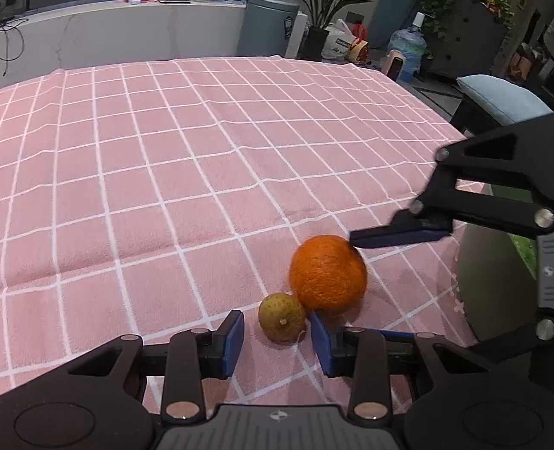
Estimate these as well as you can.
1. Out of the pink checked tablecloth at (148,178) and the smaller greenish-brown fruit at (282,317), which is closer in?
The smaller greenish-brown fruit is nearer the lens.
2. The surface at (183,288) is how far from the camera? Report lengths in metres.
The camera is 0.173 m from the surface at (183,288).
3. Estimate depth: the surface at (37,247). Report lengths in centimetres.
Roughly 16.2 cm.
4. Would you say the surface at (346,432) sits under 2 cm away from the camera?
No
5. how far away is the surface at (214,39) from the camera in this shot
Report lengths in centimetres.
Close to 140.7 cm.
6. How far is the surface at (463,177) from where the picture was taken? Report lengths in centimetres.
The surface at (463,177) sits about 12.8 cm away.
